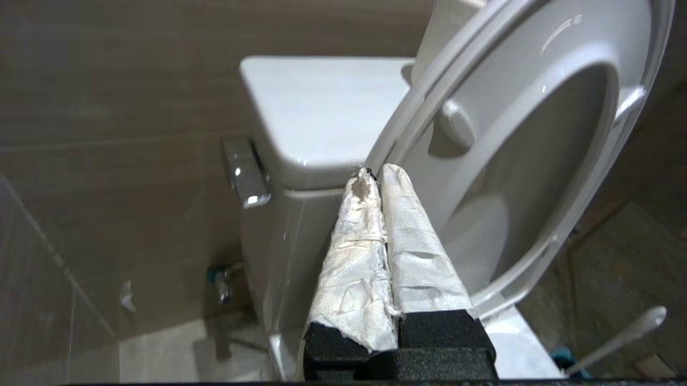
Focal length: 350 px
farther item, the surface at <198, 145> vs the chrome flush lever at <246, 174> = The surface at <198, 145>.
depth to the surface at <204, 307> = 86.3 centimeters.
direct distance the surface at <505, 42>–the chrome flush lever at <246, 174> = 21.2 centimeters.
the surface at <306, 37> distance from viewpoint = 46.9 centimeters.
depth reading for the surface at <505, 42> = 20.7 centimeters.
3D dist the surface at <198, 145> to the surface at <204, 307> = 51.1 centimeters.
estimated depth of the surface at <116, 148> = 47.3 centimeters.
